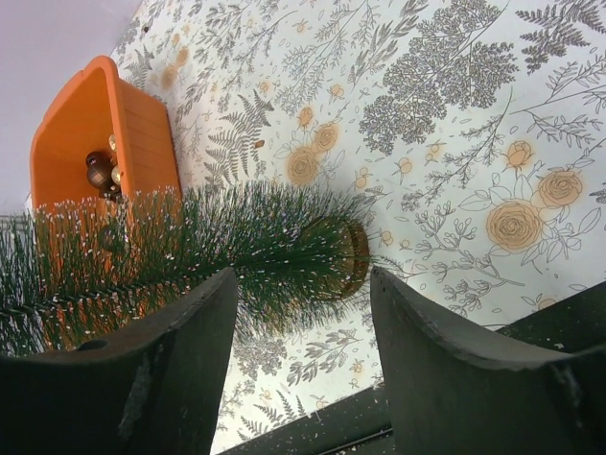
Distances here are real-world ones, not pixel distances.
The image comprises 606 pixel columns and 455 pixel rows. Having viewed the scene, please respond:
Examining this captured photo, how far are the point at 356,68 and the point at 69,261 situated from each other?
1.039 ft

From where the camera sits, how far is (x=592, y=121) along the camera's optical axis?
266mm

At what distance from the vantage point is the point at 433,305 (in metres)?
0.10

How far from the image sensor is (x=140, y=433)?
67 mm

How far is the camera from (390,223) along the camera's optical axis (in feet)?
1.16

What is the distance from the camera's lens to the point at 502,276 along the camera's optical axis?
29.5 cm

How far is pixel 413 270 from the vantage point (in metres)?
0.34

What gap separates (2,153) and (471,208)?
3.020 feet

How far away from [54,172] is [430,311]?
71.7cm

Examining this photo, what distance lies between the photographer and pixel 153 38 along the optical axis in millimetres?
620

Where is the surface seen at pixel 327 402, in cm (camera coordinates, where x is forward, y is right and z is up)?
(38.4, 2.5, -18.1)

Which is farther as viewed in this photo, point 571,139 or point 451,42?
point 451,42

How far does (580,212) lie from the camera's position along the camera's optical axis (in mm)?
268

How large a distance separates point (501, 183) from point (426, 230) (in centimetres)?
7.2

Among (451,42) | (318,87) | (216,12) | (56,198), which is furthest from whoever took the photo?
(56,198)

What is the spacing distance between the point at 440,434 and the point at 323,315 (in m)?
0.32

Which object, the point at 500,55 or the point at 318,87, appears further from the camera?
the point at 318,87

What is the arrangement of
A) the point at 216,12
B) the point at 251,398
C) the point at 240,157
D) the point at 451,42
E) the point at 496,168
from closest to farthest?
1. the point at 496,168
2. the point at 451,42
3. the point at 251,398
4. the point at 240,157
5. the point at 216,12

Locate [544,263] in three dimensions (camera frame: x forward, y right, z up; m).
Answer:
(0.279, 0.182, -0.027)

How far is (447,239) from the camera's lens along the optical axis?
0.32m

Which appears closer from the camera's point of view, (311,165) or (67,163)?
(311,165)

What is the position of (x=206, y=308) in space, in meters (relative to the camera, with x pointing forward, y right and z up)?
(0.106, -0.027, -0.023)

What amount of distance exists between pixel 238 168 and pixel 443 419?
440 mm
